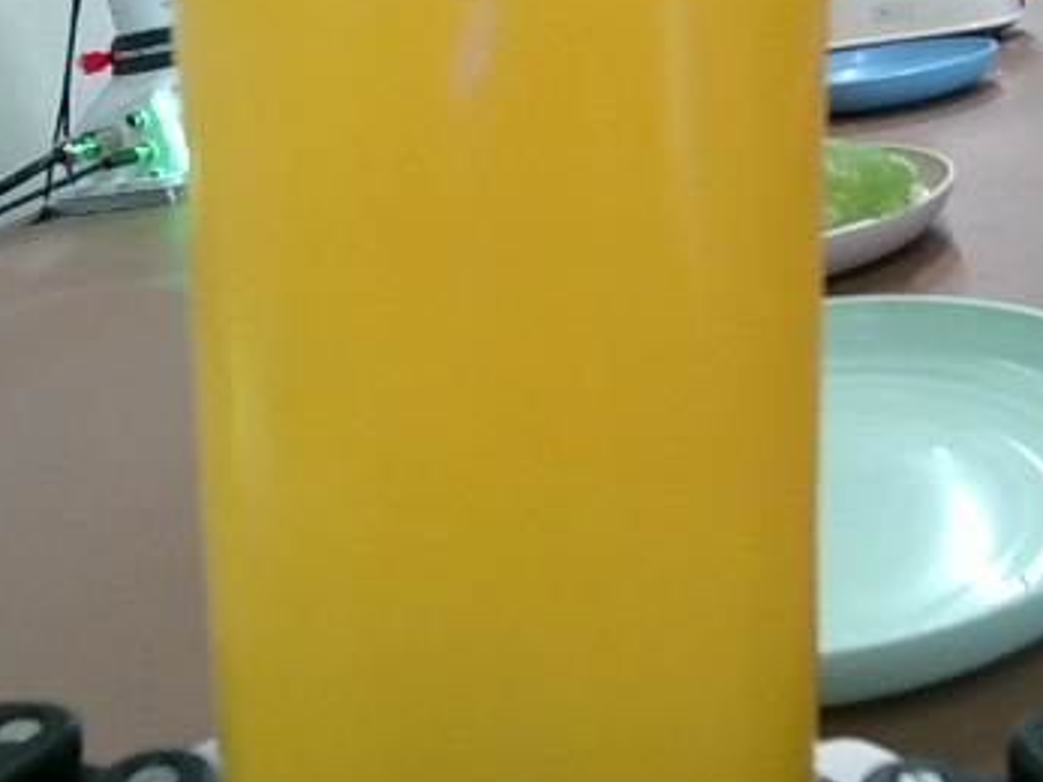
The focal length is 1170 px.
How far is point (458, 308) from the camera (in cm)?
7.2
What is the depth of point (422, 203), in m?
0.070
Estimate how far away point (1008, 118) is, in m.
0.758
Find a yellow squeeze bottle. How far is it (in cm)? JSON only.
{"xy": [503, 40], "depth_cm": 6.9}
